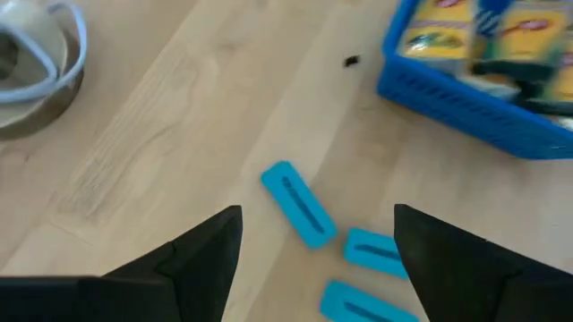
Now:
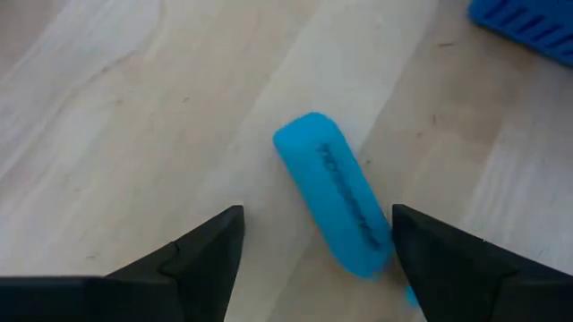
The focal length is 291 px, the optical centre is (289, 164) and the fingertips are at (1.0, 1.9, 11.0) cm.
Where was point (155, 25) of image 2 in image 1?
[185, 106]
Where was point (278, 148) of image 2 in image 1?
[263, 183]
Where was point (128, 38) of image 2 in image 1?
[171, 114]
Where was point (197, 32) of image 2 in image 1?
[213, 111]
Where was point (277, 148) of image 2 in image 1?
[263, 183]
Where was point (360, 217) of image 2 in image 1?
[312, 217]
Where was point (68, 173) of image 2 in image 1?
[139, 199]
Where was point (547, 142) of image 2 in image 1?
[428, 165]
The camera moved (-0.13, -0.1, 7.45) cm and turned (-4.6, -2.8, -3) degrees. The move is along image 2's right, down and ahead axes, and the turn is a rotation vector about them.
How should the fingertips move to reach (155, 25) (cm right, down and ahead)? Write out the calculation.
Match in image 1: (185, 106)
Lens distortion: small
Without the rotation = (185, 106) rotated by (4.6, 2.8, 3) degrees = (203, 77)
Shift in y = 77 - 25 = 52 px
Pixels from centre = 77 - 164 = -87 px
Depth = (focal length * move down - pixels from centre * move ahead) / shift = (291 * (-0.1) - (-87) * 7.45) / 52 = (-29.1 - (-648.15)) / 52 = 619.05 / 52 = 11.9 cm
Right of the camera = (x - centre x) * depth / focal length = (155 - 289) * 11.9 / 291 = -5.5 cm
Down from the camera = (y - centre y) * depth / focal length = (25 - 164) * 11.9 / 291 = -5.7 cm
Offset = (right, down, depth) - fingertips = (-5.5, -5.7, 11.9) - (1.0, 1.9, 11.0) = (-6.5, -7.6, 0.9) cm
Would the fingertips close on that exact spot? no
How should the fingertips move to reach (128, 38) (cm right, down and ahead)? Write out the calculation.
Match in image 1: (171, 114)
Lens distortion: small
Without the rotation = (171, 114) rotated by (4.6, 2.8, 3) degrees = (189, 85)
Shift in x = 189 - 128 = 61 px
Pixels from centre = 189 - 289 = -100 px
Depth = (focal length * move right - pixels from centre * move ahead) / shift = (291 * (-0.13) - (-100) * 7.45) / 61 = (-37.83 - (-745)) / 61 = 707.17 / 61 = 11.6 cm
Right of the camera = (x - centre x) * depth / focal length = (128 - 289) * 11.6 / 291 = -6.4 cm
Down from the camera = (y - centre y) * depth / focal length = (38 - 164) * 11.6 / 291 = -5.0 cm
Offset = (right, down, depth) - fingertips = (-6.4, -5.0, 11.6) - (1.0, 1.9, 11.0) = (-7.4, -6.9, 0.6) cm
Would the fingertips close on that exact spot? no
